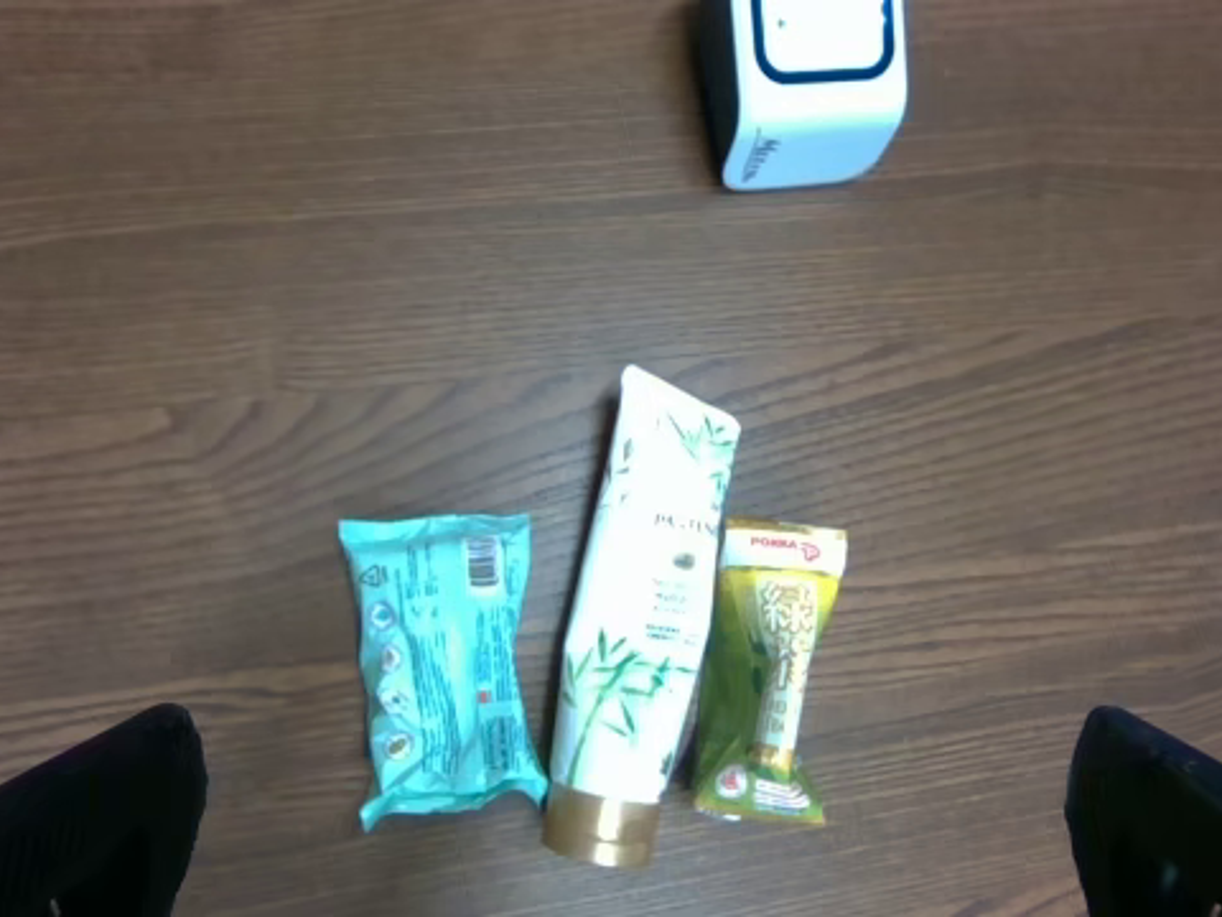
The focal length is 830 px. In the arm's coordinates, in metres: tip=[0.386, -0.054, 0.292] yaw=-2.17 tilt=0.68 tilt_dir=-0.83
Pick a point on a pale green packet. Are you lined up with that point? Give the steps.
Pale green packet: pixel (441, 569)
Spot straight below the gripper: (504, 666)
Offset right in the image ~ -0.029 m
Offset up in the image ~ 0.041 m
Image right, in the arm's axes = (cos(yaw), sin(yaw)) = (cos(-2.17), sin(-2.17)) = (-0.564, -0.826)
Image up, in the arm's axes = (-sin(yaw), cos(yaw)) = (0.826, -0.564)
Move = offset right * image right + offset up * image up = -0.029 * (-0.564, -0.826) + 0.041 * (0.826, -0.564) = (0.050, 0.001) m
New position = tip + move = (0.386, -0.054) + (0.050, 0.001) = (0.436, -0.053) m
Distance to move = sqrt(0.050**2 + 0.001**2) = 0.050 m
Lined up (within 0.02 m)? 0.050 >= 0.02, so no
